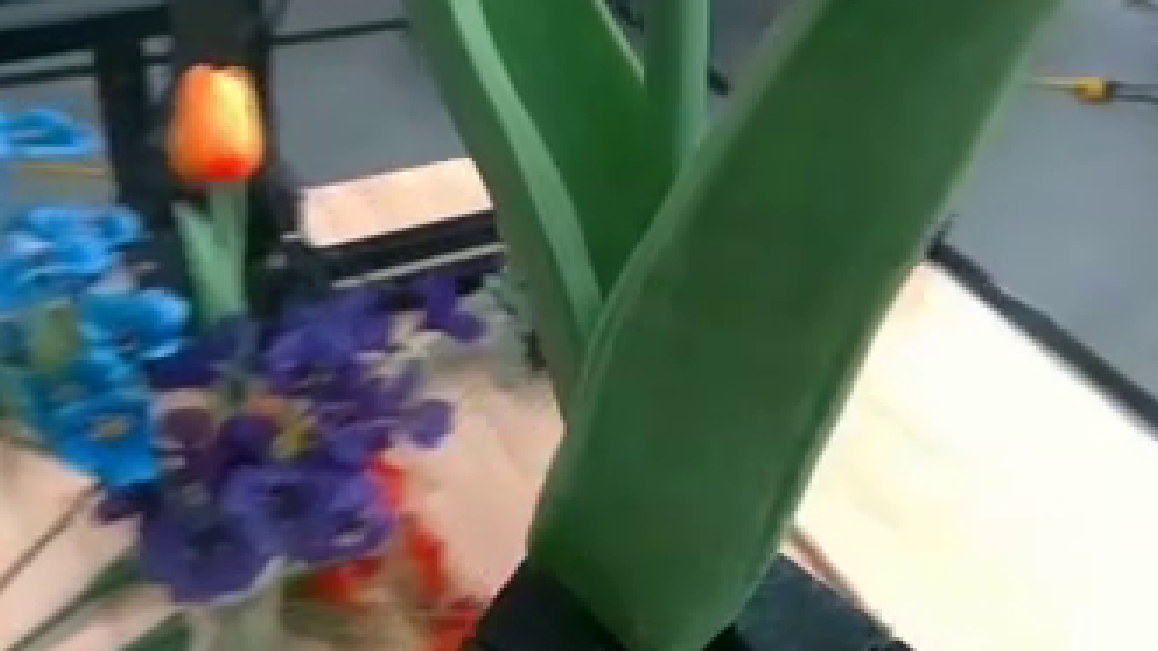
Operator: The orange bloom seen at column 218, row 134: how wide (centimeters)? No need to be exact.
Robot: approx. 3 centimeters
Operator: Tell me how far into the scene the orange bloom seen at column 218, row 134 sits, measured from the camera. Measure in centimeters. No need to be exact.
Robot: approx. 43 centimeters
